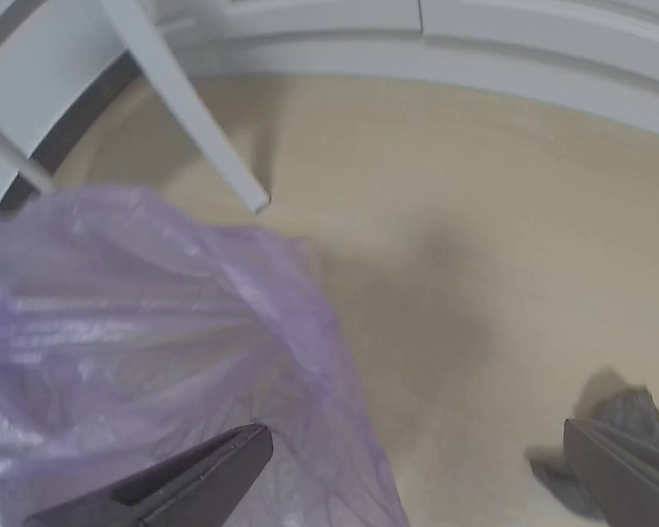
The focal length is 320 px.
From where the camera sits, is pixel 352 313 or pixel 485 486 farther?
pixel 352 313

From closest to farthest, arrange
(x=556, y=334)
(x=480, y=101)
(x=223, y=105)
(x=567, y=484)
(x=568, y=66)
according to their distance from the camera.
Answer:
(x=567, y=484) < (x=556, y=334) < (x=568, y=66) < (x=480, y=101) < (x=223, y=105)

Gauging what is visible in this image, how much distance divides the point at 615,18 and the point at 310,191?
396 mm

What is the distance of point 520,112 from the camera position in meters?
0.340

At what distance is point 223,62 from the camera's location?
0.620 meters

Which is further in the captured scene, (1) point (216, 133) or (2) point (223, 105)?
(2) point (223, 105)

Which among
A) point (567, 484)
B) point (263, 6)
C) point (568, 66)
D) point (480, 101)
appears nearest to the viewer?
point (567, 484)

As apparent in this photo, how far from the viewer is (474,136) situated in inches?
13.55

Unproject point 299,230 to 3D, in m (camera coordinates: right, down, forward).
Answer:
(-0.034, -0.036, 0.362)

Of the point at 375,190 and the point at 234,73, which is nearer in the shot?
the point at 375,190

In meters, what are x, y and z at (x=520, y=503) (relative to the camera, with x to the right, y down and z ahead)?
(0.132, 0.182, 0.171)

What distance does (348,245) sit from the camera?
33.1cm

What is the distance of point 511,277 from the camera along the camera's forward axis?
0.834 ft

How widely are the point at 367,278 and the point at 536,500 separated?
0.790 ft

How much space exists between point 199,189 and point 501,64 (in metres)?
0.453

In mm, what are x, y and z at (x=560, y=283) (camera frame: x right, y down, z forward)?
(203, 17, 234)

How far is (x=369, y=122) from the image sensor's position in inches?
16.34

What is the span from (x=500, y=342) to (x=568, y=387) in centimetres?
6.8

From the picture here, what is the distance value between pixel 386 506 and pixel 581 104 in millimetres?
495

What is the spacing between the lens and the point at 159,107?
698 mm

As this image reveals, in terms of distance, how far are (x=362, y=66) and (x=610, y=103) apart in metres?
0.367

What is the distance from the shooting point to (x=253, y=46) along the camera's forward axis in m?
0.536

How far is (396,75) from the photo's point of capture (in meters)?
0.441
